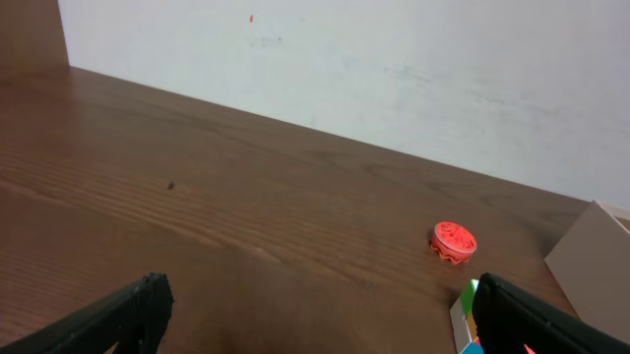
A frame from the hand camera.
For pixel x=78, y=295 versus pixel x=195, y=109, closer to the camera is pixel x=78, y=295.
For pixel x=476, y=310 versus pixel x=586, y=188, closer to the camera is pixel x=476, y=310.
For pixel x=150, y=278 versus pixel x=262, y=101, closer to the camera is pixel x=150, y=278.
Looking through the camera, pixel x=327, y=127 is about 607 mm away.
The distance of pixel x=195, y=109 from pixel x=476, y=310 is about 572 mm.
